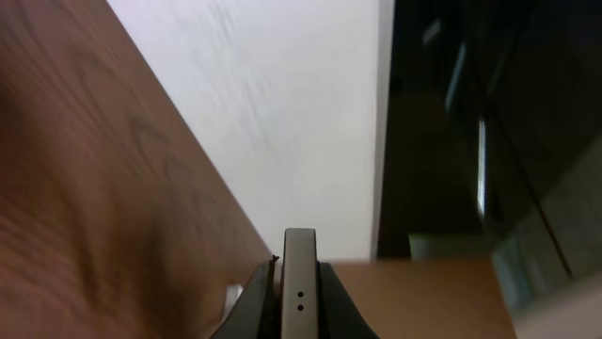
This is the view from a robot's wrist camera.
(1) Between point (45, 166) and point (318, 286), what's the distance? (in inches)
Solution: approximately 14.2 in
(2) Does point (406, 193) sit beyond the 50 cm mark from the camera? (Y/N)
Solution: Y
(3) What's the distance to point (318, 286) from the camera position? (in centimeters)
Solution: approximately 7.8 cm
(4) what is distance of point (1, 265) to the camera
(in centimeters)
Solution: approximately 27.1 cm
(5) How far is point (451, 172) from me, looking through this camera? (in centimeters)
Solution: approximately 122.7 cm
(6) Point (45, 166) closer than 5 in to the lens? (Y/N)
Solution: N
